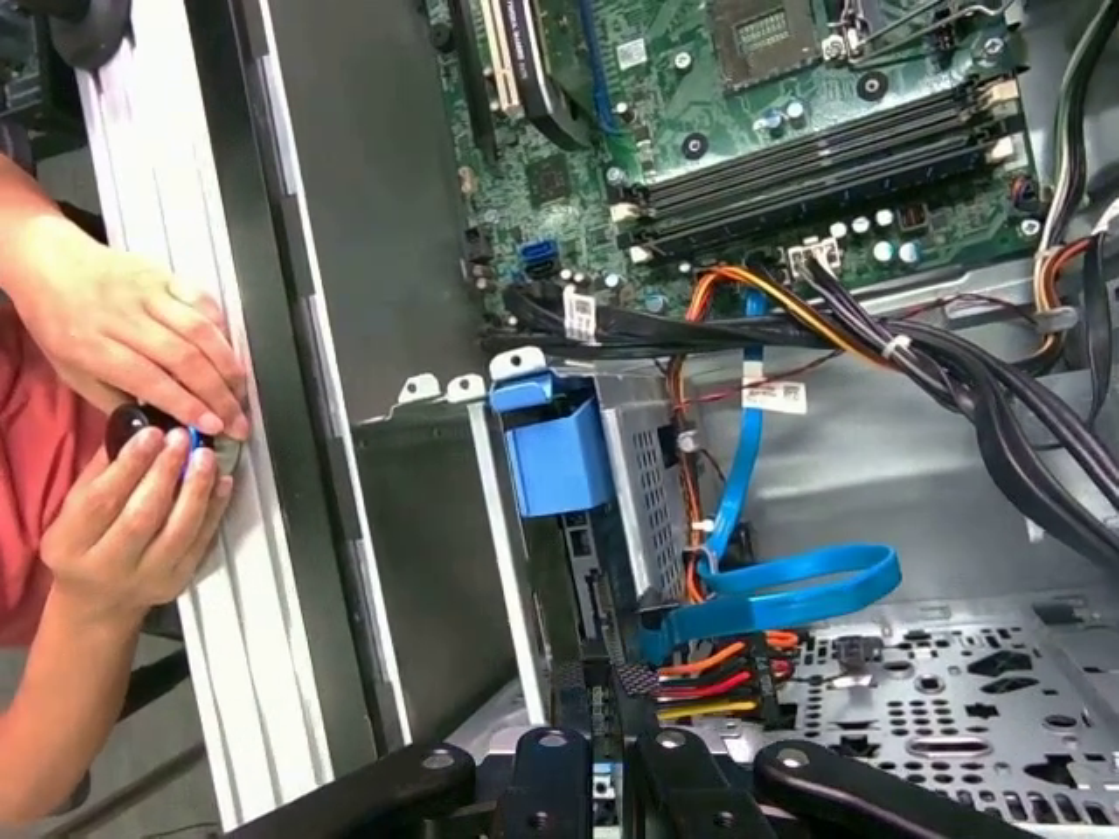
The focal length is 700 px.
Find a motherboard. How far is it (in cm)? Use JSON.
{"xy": [647, 140], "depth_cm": 32.3}
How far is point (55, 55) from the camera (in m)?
0.49
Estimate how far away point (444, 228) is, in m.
0.33
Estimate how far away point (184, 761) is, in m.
1.33
